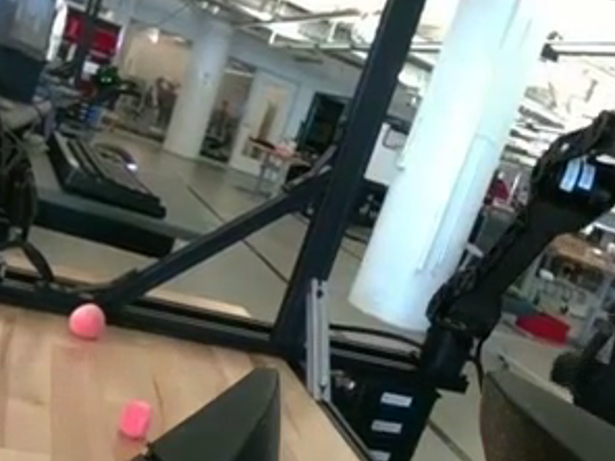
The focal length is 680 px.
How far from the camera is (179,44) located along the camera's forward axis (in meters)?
4.639

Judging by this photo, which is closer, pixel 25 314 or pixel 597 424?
pixel 597 424

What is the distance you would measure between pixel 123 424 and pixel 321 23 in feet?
14.590

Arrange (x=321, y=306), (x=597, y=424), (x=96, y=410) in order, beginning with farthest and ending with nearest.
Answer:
1. (x=321, y=306)
2. (x=96, y=410)
3. (x=597, y=424)

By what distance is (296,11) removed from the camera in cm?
470.1

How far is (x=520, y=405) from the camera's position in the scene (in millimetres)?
87

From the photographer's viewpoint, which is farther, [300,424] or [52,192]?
[52,192]

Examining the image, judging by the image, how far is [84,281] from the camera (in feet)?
2.550

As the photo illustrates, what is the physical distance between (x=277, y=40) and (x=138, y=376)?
4.332 meters

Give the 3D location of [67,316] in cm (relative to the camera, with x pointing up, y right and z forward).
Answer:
(-9.2, -25.3, 70.9)

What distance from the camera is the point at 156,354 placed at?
69.8 cm

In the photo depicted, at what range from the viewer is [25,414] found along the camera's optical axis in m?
0.500

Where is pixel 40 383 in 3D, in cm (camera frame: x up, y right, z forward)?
(-12.7, -22.1, 55.3)

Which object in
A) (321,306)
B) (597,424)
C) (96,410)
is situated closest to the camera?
(597,424)

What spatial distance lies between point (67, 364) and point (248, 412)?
566 mm

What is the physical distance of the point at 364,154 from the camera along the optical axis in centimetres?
78.0

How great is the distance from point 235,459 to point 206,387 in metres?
0.609

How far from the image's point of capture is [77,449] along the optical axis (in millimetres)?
478

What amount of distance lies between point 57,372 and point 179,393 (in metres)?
0.111

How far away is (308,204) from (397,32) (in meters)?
0.217

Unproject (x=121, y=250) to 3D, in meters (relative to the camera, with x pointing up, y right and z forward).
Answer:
(-0.030, -0.271, 0.988)

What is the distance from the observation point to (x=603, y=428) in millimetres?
80

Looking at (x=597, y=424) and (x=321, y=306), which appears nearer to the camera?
(x=597, y=424)
